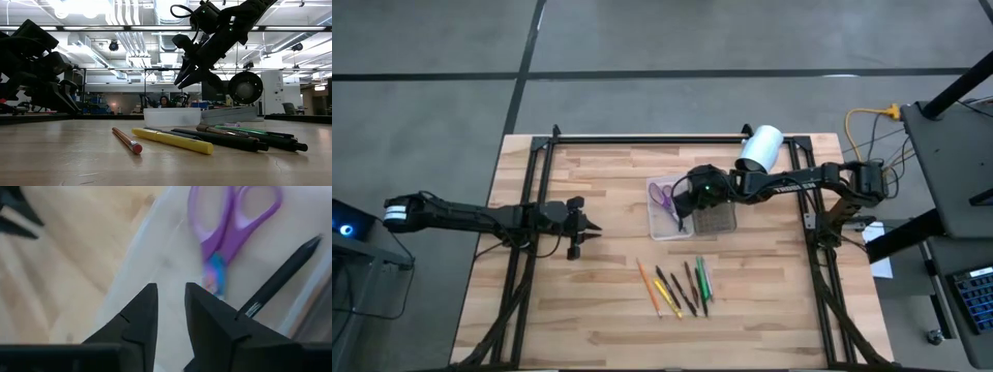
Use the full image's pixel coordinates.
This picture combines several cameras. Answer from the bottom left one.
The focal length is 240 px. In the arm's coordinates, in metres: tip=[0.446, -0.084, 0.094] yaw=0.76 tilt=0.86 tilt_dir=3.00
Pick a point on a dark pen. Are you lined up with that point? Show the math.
Dark pen: at (278, 283)
Where the gripper would land if it went straight down: (240, 308)
Offset right in the picture ≈ 0.031 m
Offset up in the picture ≈ 0.016 m
Picture right, in the arm's axes = (cos(yaw), sin(yaw)) = (cos(0.76), sin(0.76)) = (0.725, 0.689)
Picture up, in the arm's axes = (-sin(yaw), cos(yaw)) = (-0.689, 0.725)
Move = offset right × picture right + offset up × picture up = 0.031 × (0.725, 0.689) + 0.016 × (-0.689, 0.725) = (0.011, 0.033) m
Target = tip + move = (0.446, -0.084) + (0.011, 0.033) = (0.457, -0.051) m
Distance to move = √(0.011² + 0.033²) = 0.035 m
Lined up (within 0.02 m)? 0.035 ≥ 0.02, so no
